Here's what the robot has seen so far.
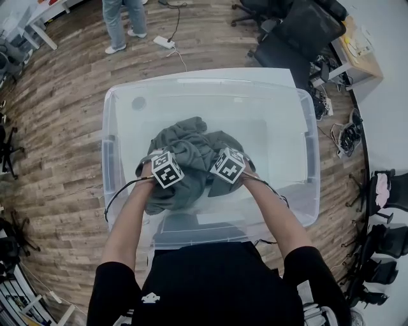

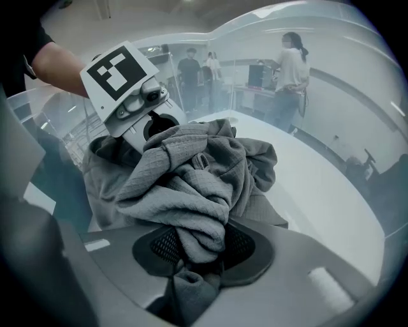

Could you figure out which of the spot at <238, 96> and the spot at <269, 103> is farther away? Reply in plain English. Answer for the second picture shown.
From the camera's viewpoint, the farther of the spot at <238, 96> and the spot at <269, 103> is the spot at <238, 96>.

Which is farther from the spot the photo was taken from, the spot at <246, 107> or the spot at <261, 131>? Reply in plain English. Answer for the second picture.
Between the spot at <246, 107> and the spot at <261, 131>, the one lying at greater depth is the spot at <246, 107>.

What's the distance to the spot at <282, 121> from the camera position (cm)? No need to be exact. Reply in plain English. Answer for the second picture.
Relative to the camera, the spot at <282, 121> sits at a depth of 54 centimetres.

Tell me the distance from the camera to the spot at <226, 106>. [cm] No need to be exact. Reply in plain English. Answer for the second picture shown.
Along the camera's viewing axis, the spot at <226, 106> is 87 centimetres out.

